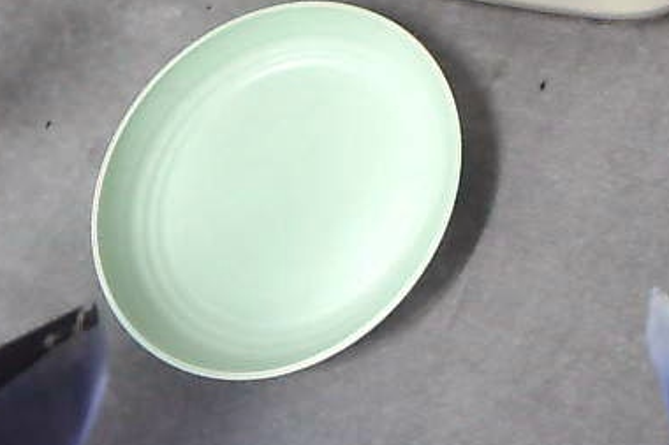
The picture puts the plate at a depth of 41.1 centimetres.
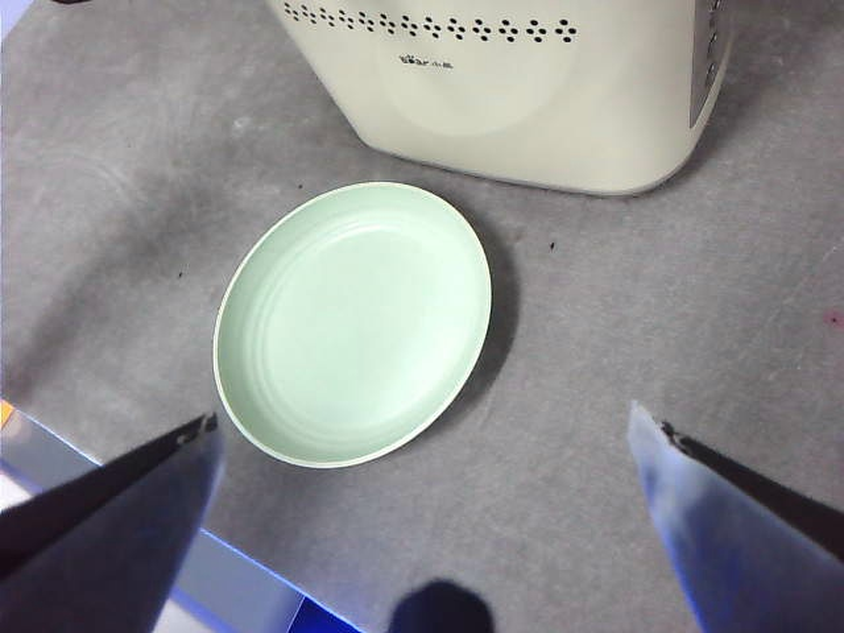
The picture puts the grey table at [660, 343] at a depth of 34.1 centimetres.
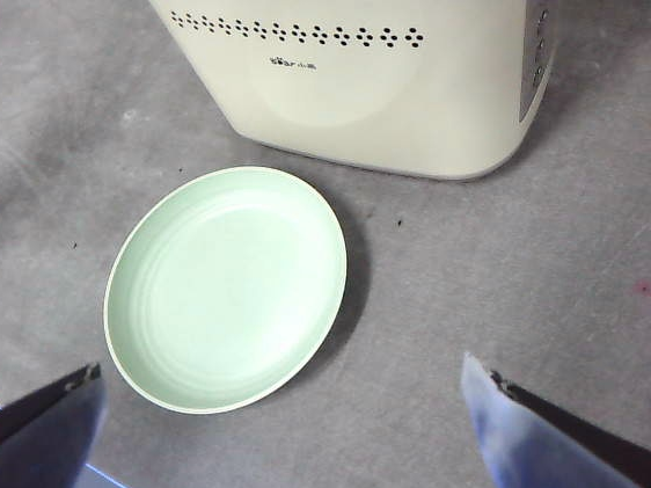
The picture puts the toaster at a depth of 30.5 centimetres.
